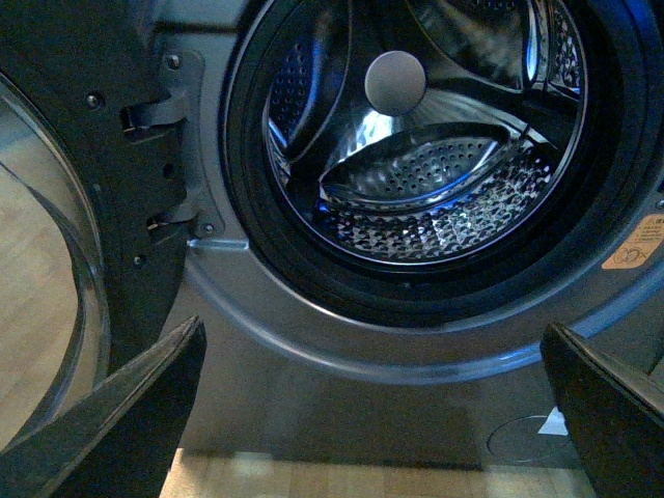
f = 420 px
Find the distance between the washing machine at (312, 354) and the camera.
18.3 inches
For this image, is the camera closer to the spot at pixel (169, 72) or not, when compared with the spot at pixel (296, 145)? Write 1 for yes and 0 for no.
1
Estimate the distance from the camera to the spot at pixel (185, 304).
16.9 inches
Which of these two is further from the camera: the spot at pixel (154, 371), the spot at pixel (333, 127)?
the spot at pixel (333, 127)
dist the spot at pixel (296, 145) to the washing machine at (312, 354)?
17.5 inches
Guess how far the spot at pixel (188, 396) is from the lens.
3.5 inches
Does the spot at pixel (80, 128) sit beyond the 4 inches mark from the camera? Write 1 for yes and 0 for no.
1
